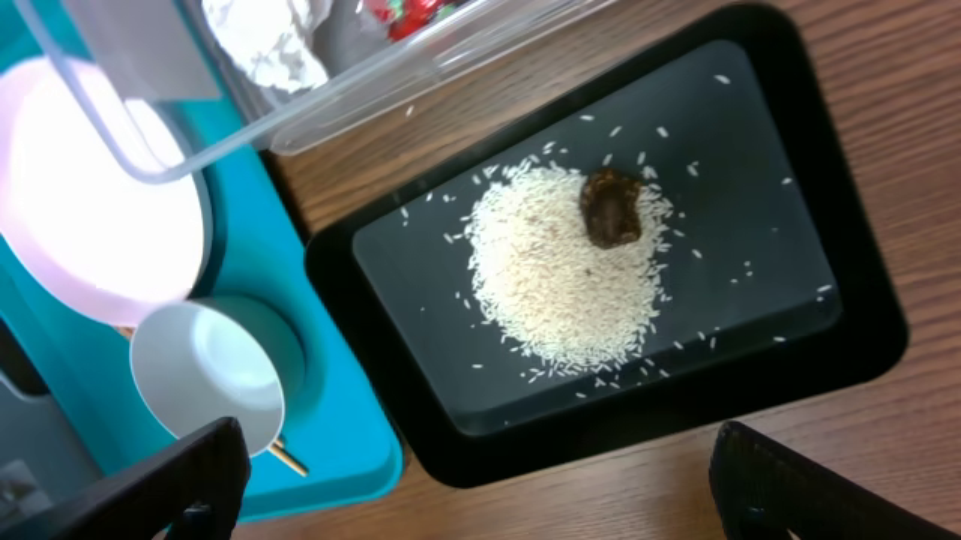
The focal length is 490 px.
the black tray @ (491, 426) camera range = 34 cm
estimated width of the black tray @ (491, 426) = 19 cm
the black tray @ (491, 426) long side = 27 cm
